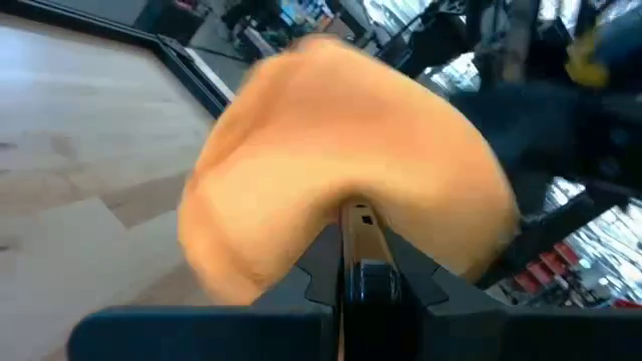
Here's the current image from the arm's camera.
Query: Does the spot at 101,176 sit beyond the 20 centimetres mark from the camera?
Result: yes
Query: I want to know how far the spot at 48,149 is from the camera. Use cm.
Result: 30.9
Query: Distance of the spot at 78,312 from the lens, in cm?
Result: 23.4
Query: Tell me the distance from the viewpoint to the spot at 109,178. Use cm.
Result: 34.0
